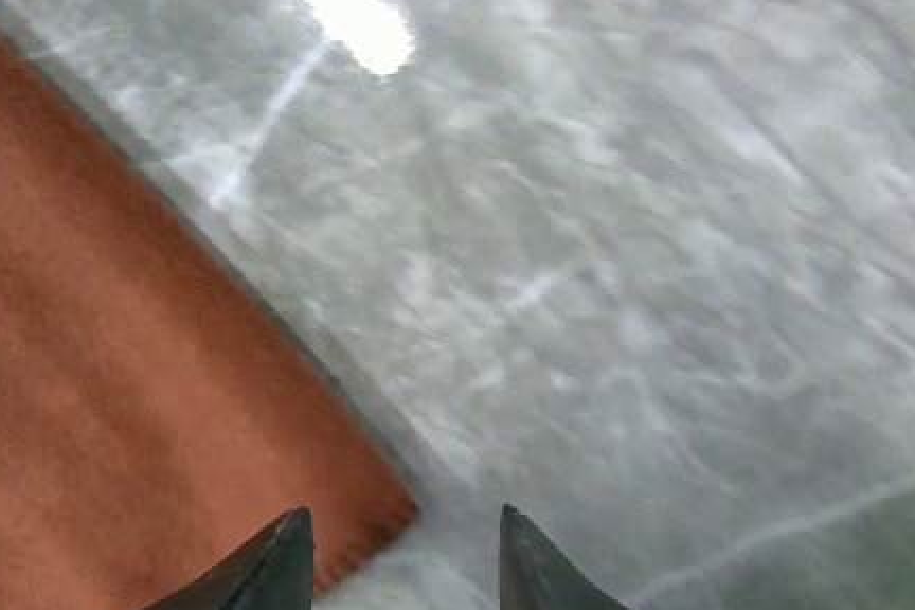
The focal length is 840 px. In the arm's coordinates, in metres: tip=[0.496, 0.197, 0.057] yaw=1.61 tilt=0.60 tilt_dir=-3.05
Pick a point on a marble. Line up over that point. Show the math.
Marble: at (680, 234)
Going straight down, the gripper lands at: (416, 458)
Offset right in the image: about 0.055 m
Offset up in the image: about 0.049 m
Image right, in the arm's axes = (cos(yaw), sin(yaw)) = (cos(1.61), sin(1.61)) = (-0.039, 0.999)
Image up, in the arm's axes = (-sin(yaw), cos(yaw)) = (-0.999, -0.039)
Move = offset right * image right + offset up * image up = 0.055 * (-0.039, 0.999) + 0.049 * (-0.999, -0.039) = (-0.051, 0.053) m
Target = tip + move = (0.496, 0.197) + (-0.051, 0.053) = (0.445, 0.250) m
Distance to move = sqrt((-0.051)^2 + 0.053^2) = 0.074 m
Lined up already (within 0.02 m)? 0.074 >= 0.02, so no
